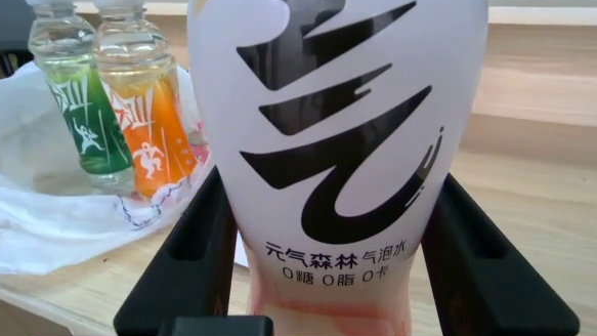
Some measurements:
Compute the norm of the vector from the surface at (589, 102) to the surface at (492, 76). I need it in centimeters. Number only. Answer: 14.1
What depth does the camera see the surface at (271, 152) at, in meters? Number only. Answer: 0.071
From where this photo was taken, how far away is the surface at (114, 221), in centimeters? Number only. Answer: 33.8
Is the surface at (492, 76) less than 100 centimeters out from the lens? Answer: yes
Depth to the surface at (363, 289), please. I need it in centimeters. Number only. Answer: 9.2
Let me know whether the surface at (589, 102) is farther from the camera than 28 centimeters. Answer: yes
